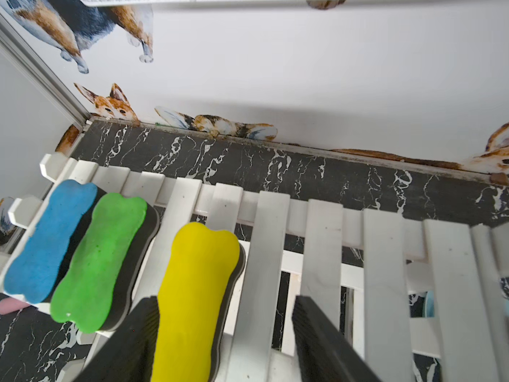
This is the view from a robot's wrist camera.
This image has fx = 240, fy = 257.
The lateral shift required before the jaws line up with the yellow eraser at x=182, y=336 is 0.8 inches left.
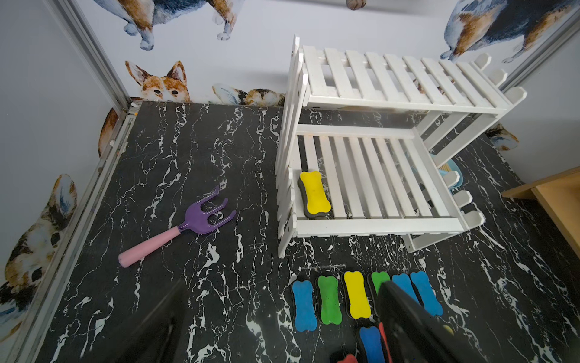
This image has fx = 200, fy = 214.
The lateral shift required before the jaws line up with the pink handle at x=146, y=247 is 9.8 inches left.
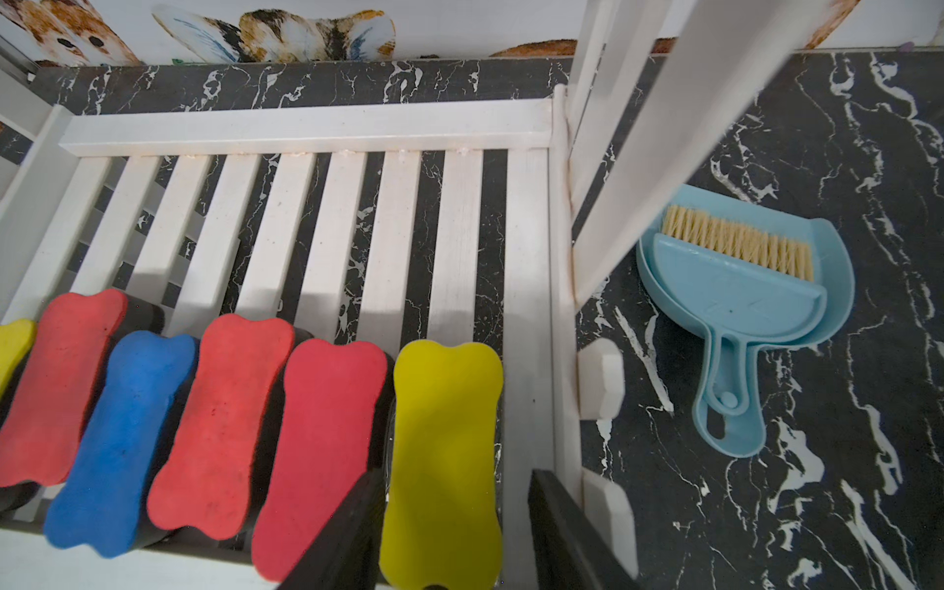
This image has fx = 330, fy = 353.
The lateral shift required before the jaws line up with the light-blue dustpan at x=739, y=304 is 8.0 inches right.
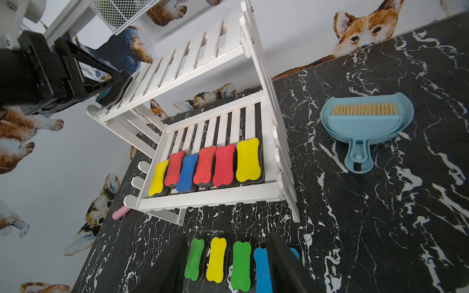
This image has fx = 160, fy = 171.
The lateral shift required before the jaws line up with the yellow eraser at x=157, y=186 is 5.5 inches left.
